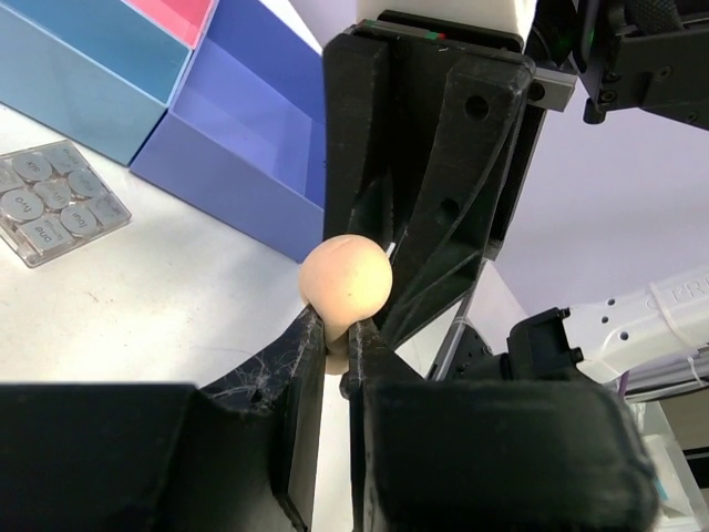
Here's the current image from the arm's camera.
To be in the horizontal centre of the wrist-camera image, the grey palette would need to be nudged to the right.
Camera depth of the tan egg-shaped sponge relative to the grey palette: closer.
For the tan egg-shaped sponge to get to the grey palette, it must be dragged across the image to the left.
